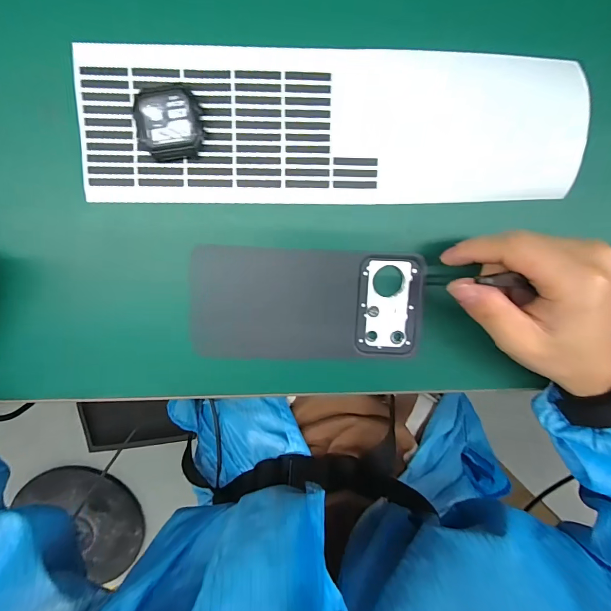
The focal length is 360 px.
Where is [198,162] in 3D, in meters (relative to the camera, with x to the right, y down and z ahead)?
(-0.070, -0.093, 0.236)

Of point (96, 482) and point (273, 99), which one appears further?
point (96, 482)

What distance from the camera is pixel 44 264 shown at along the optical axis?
259 millimetres

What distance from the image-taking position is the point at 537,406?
0.26 m

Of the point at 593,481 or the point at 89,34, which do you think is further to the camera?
the point at 89,34

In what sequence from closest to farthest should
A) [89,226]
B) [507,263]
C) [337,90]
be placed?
[507,263], [337,90], [89,226]

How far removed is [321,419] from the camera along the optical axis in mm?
401

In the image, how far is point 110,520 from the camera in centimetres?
102.8

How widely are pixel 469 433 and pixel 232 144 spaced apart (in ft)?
1.47

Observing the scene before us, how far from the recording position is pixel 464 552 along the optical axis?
222mm

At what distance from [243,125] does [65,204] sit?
0.456 ft

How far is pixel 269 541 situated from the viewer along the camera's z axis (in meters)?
0.23

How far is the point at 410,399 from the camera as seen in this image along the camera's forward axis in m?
0.44

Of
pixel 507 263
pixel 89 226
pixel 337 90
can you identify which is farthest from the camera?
pixel 89 226

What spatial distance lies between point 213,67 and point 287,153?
0.224ft

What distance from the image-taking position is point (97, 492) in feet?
3.40

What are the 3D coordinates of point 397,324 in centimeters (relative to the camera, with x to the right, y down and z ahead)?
(6.4, 1.3, 25.4)

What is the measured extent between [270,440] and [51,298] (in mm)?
248

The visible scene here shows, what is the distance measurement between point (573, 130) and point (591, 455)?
0.21 metres

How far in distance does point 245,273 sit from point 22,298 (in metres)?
0.16

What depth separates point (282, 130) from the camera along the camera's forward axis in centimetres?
23.6

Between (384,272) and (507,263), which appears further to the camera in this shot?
(384,272)

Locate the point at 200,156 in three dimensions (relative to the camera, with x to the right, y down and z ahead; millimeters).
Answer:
(-68, -97, 235)
